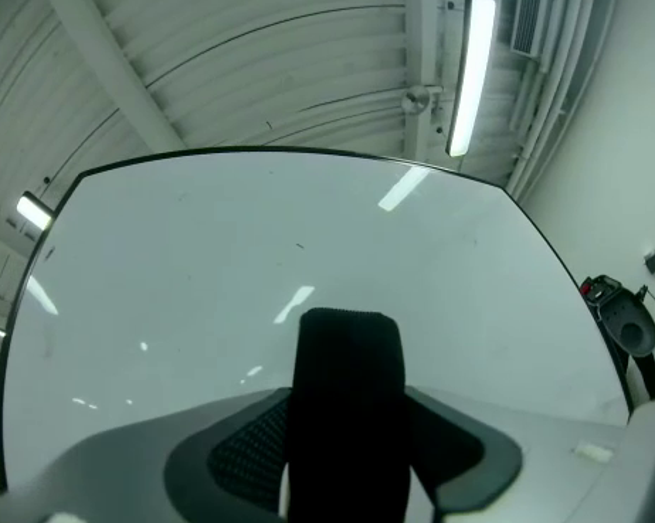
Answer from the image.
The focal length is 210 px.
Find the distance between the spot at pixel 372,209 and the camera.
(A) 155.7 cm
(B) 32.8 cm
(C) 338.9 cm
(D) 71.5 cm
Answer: (B)
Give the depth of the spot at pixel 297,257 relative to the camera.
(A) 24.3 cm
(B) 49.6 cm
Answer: (A)
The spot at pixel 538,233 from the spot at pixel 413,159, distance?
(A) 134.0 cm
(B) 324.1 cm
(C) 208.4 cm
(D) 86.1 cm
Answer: (A)
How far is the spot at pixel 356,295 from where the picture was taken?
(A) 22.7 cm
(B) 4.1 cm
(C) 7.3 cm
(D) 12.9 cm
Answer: (A)
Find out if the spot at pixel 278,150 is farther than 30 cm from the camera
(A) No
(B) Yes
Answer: (B)
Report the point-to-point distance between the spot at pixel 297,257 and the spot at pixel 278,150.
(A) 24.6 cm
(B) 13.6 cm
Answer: (A)
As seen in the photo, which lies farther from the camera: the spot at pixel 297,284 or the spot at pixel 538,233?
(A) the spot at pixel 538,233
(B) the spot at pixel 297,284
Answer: (A)
